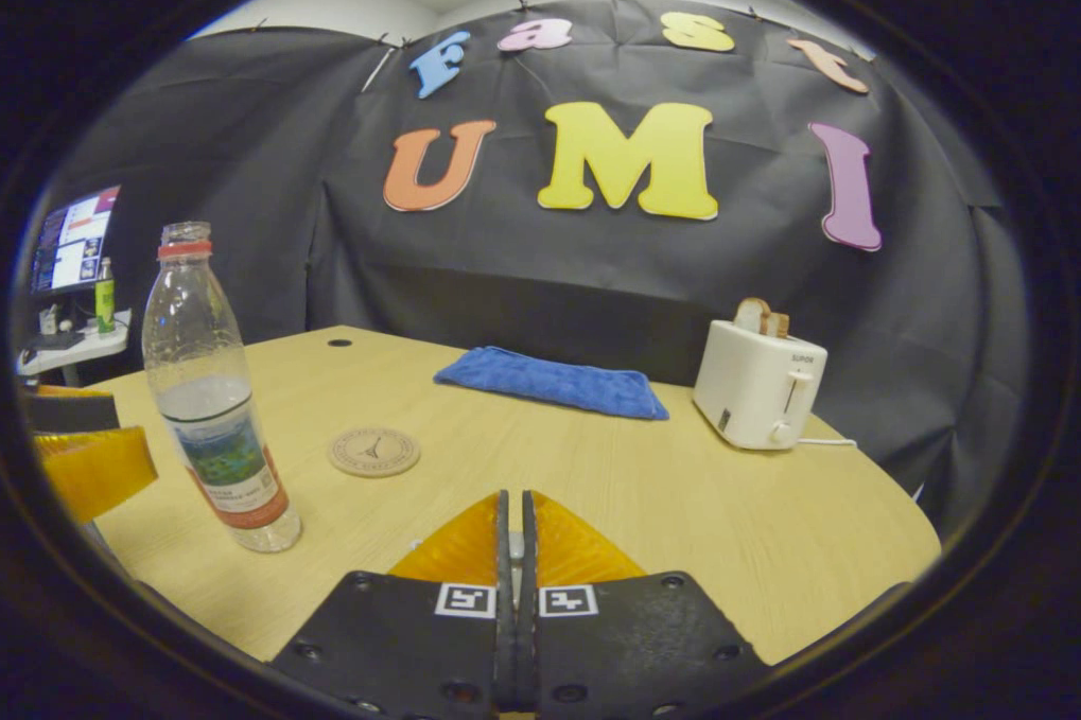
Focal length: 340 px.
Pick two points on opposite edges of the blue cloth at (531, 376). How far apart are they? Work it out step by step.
Real span ~ 34.6 cm
Opposite edges: (454, 363), (656, 398)
Apparent span = sqrt((656 - 454)**2 + (398 - 363)**2) = 205 px
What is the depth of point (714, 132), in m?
0.452
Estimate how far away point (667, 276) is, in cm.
56.5
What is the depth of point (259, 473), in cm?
13.3
